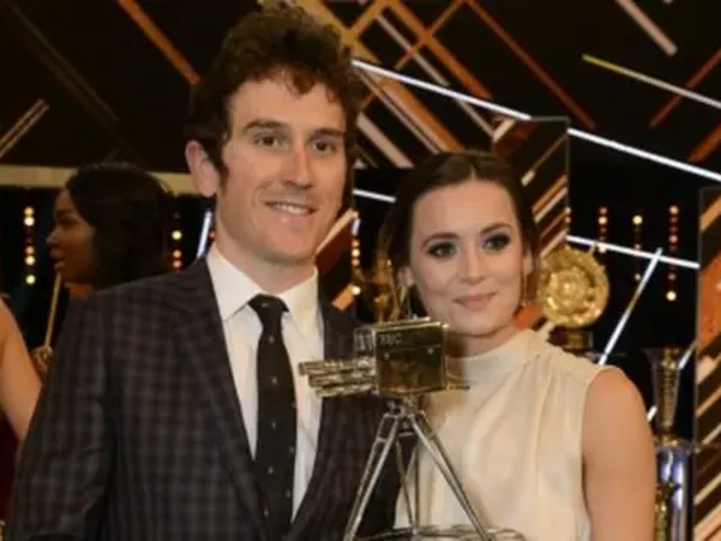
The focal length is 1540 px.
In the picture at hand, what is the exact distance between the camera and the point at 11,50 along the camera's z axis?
4.56 metres

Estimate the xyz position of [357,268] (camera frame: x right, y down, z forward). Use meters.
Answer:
(-0.01, 0.00, 4.68)

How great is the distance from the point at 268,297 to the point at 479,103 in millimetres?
3396

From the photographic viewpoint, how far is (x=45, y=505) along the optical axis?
54.5 inches

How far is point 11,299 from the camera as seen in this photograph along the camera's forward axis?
4532 millimetres

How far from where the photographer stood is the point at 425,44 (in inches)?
190

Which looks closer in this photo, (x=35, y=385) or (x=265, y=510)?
(x=265, y=510)

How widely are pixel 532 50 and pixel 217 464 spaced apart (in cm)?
355

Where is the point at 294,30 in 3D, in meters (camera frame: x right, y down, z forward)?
(-0.07, -0.24, 1.53)

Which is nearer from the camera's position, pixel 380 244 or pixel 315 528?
pixel 315 528

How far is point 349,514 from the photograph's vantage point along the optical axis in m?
1.41

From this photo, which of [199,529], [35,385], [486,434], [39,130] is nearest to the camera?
[199,529]

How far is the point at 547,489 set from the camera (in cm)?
173

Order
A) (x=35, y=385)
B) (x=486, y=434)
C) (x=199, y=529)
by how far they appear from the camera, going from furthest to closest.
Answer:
(x=35, y=385), (x=486, y=434), (x=199, y=529)

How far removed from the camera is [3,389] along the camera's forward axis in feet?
8.01

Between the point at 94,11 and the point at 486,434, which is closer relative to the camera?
the point at 486,434

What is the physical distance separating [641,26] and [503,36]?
43 cm

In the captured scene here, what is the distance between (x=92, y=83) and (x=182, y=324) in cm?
327

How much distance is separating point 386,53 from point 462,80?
256 millimetres

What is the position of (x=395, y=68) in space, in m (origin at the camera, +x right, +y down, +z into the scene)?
(0.11, -0.63, 4.83)

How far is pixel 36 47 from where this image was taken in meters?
4.58

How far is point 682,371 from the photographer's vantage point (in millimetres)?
4954

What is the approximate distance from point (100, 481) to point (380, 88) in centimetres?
352
